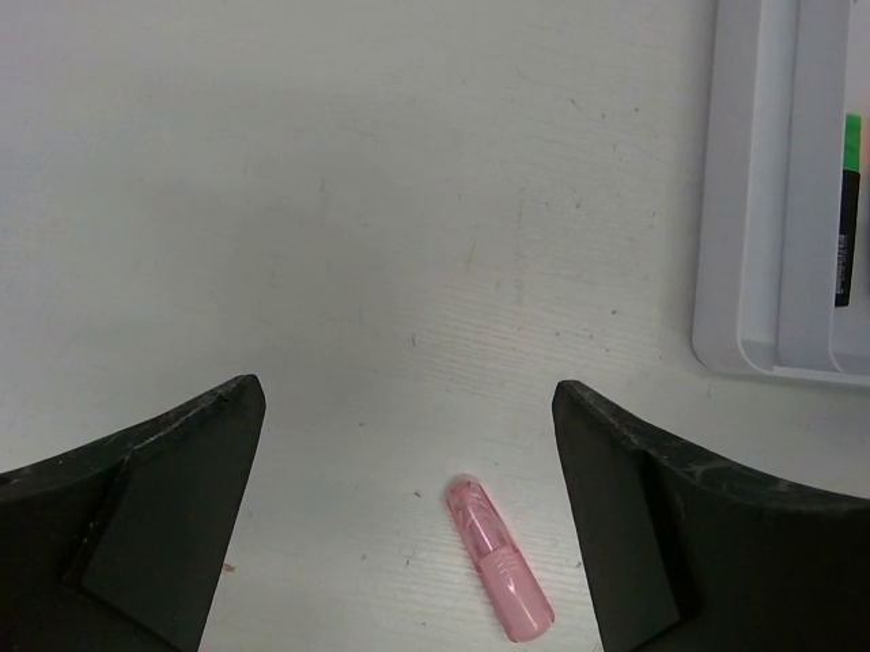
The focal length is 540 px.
How far is the pink cap located at [524, 610] from the end of the gripper fingers? -> 180 millimeters.
How far ahead of your fingertips is the green cap located at [857, 155], counting only the way the gripper faces? -> 176 millimeters.
how far left-right is the green cap located at [857, 155] relative to the hand -> 240 millimeters to the right.
